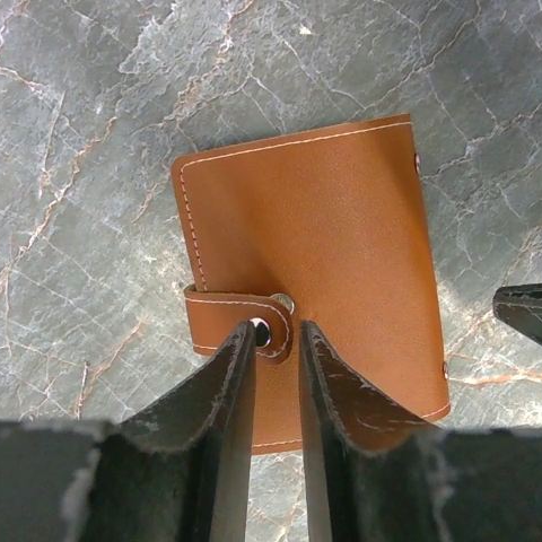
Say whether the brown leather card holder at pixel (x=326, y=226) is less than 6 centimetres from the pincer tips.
yes
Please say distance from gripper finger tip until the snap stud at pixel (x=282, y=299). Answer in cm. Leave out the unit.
1.2
